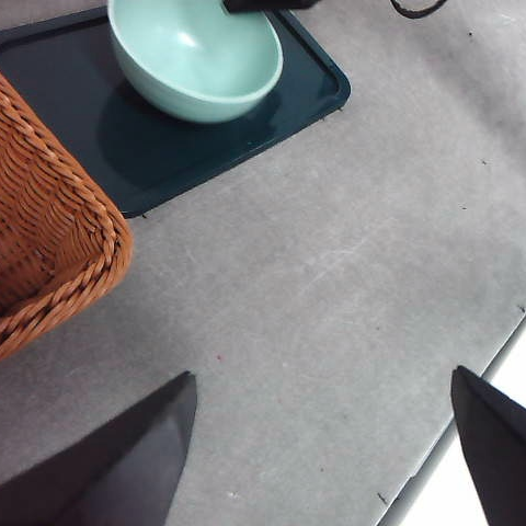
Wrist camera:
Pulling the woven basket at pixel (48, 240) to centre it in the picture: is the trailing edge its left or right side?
left

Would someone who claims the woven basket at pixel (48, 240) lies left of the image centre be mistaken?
no

